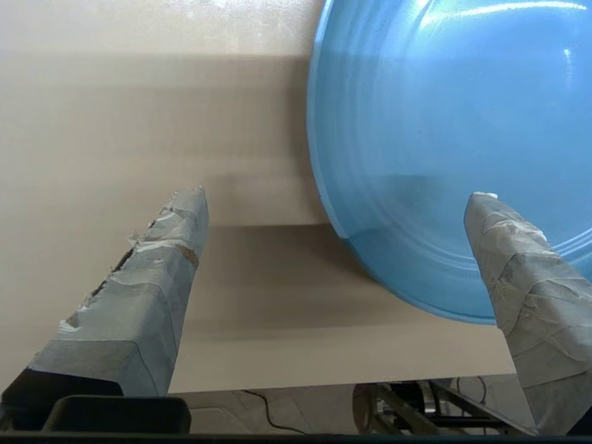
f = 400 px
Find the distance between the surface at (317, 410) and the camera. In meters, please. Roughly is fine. ~1.53 meters
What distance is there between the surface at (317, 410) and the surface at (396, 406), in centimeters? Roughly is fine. ~86 centimeters
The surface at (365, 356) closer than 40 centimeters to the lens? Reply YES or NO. YES
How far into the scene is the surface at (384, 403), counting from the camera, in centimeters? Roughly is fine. ~80 centimeters
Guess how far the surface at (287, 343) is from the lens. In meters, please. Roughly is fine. ~0.23 meters
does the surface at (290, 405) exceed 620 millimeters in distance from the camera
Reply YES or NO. YES
